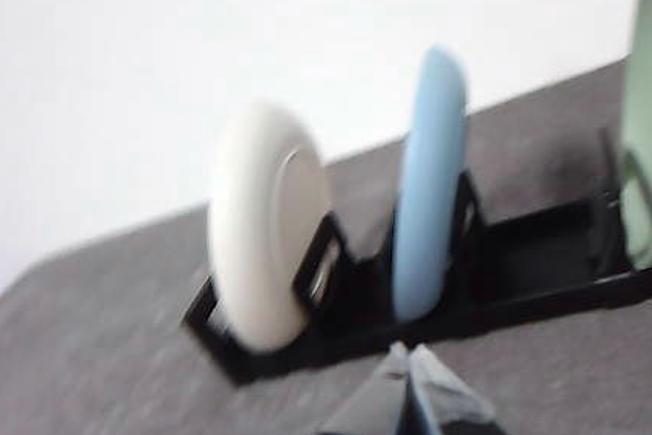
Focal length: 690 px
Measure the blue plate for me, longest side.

17.6 cm.

